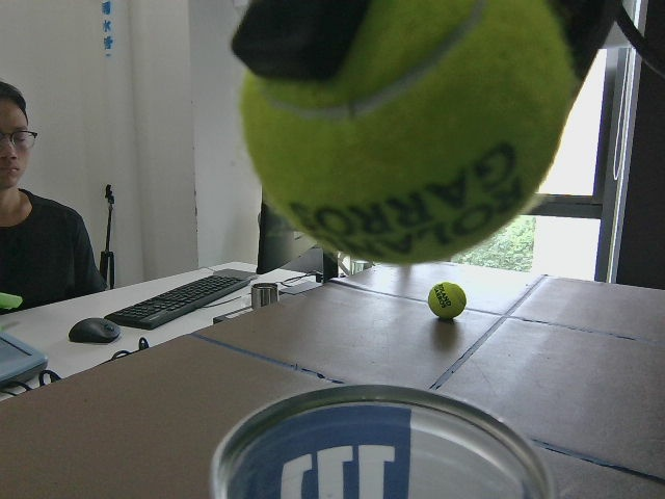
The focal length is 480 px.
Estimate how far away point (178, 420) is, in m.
0.52
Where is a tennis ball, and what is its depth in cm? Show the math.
Pixel: (447, 298)
Opposite edges: (428, 300), (466, 300)
Size in pixels = 466 - 428 = 38 px
Real size: about 6.6 cm
Distance from the camera = focal length * real size / size in pixels = 480 * 6.6 / 38 = 83.4 cm
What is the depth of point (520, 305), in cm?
96.9
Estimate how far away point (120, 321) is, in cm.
113.5
